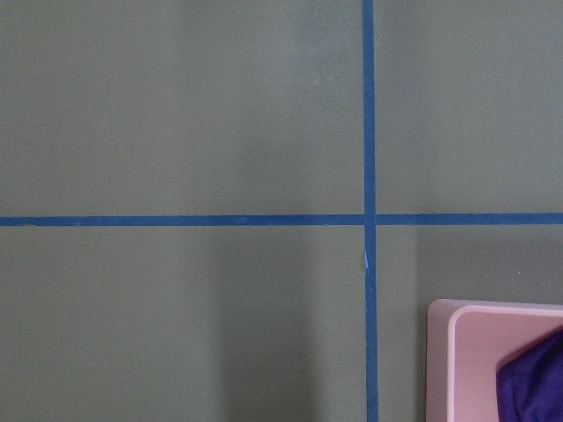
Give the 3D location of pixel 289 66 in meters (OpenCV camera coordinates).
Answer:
(0.007, -0.140, 0.396)

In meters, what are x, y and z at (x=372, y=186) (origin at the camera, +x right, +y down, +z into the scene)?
(0.084, -0.021, 0.378)

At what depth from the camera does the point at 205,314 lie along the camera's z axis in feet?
1.28

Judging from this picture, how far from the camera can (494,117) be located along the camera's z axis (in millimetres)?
368

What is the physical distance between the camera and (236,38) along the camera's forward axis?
0.41 metres

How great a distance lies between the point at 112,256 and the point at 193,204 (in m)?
0.10

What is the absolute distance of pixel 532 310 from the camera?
0.847ft

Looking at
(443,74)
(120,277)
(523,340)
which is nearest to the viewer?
(523,340)

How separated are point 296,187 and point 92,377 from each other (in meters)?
0.27

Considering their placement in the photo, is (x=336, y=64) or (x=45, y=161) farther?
(x=45, y=161)

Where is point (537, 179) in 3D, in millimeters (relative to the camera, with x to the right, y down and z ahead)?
(225, -27, 360)

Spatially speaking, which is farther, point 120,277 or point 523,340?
point 120,277

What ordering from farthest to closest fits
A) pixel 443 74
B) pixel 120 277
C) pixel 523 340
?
pixel 120 277
pixel 443 74
pixel 523 340

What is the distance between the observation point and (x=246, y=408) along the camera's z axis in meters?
0.38

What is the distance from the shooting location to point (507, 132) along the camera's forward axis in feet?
1.20

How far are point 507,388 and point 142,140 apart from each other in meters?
0.40

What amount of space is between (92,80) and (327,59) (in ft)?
0.80

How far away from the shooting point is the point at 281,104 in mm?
395

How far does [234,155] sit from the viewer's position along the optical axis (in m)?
0.40

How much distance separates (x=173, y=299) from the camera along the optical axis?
0.39 meters

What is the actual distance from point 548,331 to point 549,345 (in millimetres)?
12

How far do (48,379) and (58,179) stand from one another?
20.1cm

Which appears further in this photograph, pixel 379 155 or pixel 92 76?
pixel 92 76
